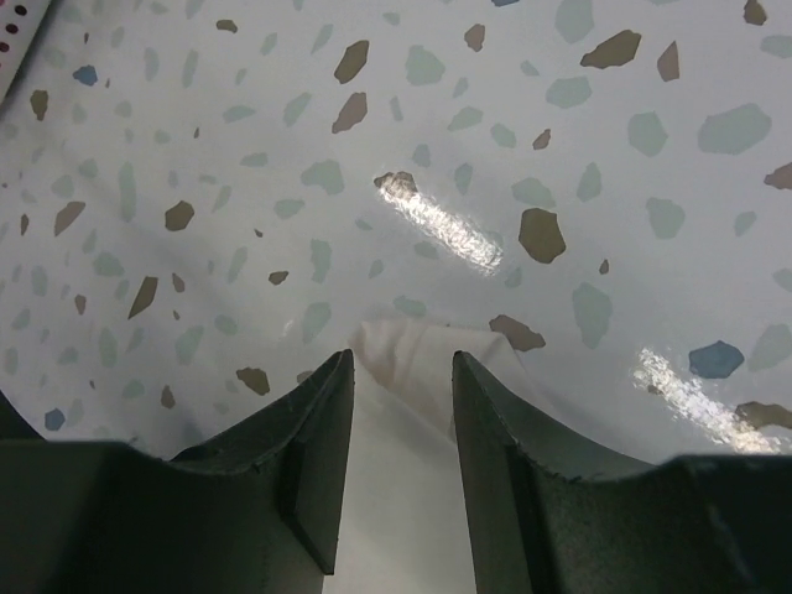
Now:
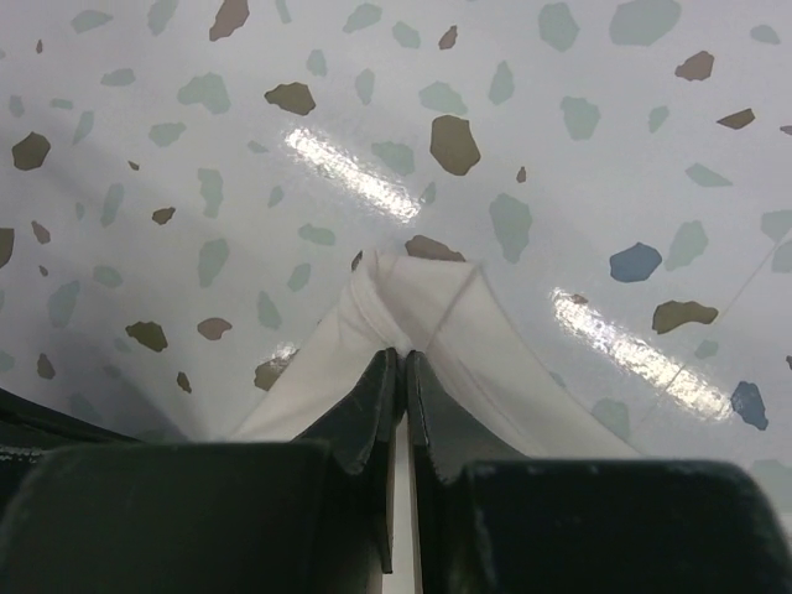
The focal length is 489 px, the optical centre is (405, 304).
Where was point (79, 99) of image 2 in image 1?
[221, 176]
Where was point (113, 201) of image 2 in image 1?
[238, 261]
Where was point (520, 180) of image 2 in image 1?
[602, 271]
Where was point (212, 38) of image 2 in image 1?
[334, 131]
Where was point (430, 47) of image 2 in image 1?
[524, 147]
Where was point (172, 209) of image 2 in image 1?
[286, 273]
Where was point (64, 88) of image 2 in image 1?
[211, 166]
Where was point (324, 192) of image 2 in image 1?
[419, 269]
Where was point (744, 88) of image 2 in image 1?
out of view
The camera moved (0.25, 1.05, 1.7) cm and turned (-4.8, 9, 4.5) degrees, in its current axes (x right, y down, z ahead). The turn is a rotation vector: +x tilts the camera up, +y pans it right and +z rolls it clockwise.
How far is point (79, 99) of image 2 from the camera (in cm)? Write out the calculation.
In image 1: (221, 176)
Lens distortion: small
With the camera's turn undone = (221, 176) rotated by (4.8, -9, -4.5) degrees = (108, 139)
Shift in y = 139 - 99 = 40 px
Pixels from centre = 139 - 304 = -165 px
Depth = (focal length × move down - pixels from centre × move ahead) / shift = (489 × 1.05 - (-165) × 1.7) / 40 = (513.45 - (-280.5)) / 40 = 793.95 / 40 = 19.8 cm
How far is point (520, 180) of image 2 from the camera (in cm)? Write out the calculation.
In image 1: (602, 271)
Lens distortion: small
With the camera's turn undone = (602, 271) rotated by (4.8, -9, -4.5) degrees = (514, 220)
Shift in y = 220 - 180 = 40 px
Pixels from centre = 220 - 304 = -84 px
Depth = (focal length × move down - pixels from centre × move ahead) / shift = (489 × 1.05 - (-84) × 1.7) / 40 = (513.45 - (-142.8)) / 40 = 656.25 / 40 = 16.4 cm
